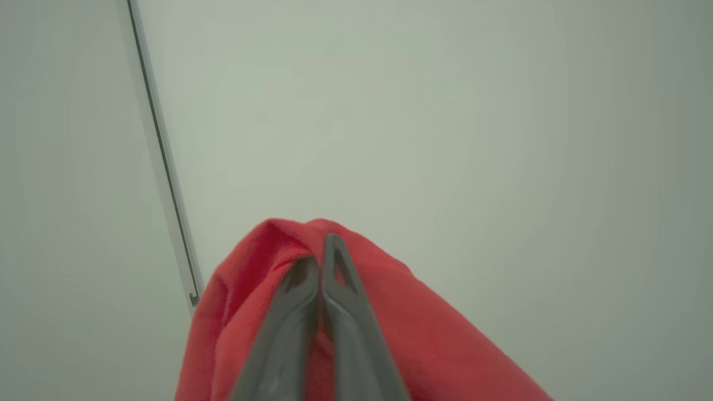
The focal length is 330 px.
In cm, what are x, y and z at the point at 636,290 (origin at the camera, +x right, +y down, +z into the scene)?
(33.9, 10.9, 40.2)

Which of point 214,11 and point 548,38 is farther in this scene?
point 214,11

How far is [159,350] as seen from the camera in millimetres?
683

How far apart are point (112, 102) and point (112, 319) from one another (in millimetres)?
426

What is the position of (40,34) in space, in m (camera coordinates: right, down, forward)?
(-0.520, -0.279, 0.522)

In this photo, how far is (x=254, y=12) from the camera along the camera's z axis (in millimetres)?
561

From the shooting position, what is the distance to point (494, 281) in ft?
1.594

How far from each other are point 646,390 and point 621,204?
0.806 feet

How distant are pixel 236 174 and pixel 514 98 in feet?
1.573

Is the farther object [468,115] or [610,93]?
[468,115]

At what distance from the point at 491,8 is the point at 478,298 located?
1.258 feet

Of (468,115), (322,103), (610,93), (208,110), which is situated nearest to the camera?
(610,93)

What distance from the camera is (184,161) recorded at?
703 mm

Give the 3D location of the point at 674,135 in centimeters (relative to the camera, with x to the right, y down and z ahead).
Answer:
(33.5, -6.9, 36.3)

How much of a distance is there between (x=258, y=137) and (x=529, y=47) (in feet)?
1.405

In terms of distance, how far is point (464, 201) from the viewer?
1.601 ft

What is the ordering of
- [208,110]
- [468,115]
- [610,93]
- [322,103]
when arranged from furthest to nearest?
[208,110]
[322,103]
[468,115]
[610,93]

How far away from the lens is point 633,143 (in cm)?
38.3

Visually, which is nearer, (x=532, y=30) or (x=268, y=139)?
(x=532, y=30)

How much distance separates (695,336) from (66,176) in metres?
0.949

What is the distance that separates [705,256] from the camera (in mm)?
364

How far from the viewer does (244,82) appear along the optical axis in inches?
23.54

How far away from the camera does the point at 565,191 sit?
425mm
